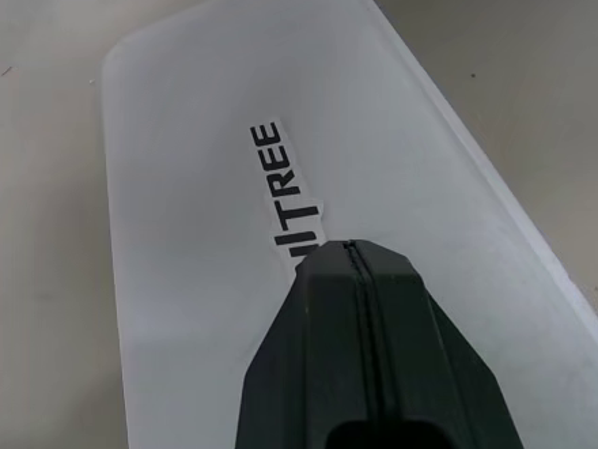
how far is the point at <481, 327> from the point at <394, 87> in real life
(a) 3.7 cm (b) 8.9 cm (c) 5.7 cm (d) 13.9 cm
(c)

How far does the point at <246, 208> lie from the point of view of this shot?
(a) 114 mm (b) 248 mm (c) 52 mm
(a)

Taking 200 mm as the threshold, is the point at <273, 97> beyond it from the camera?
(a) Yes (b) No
(b)

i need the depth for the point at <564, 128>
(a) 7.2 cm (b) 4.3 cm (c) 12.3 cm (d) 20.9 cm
(c)

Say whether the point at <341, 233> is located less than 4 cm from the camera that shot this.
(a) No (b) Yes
(a)

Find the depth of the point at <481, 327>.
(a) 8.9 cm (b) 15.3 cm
(a)

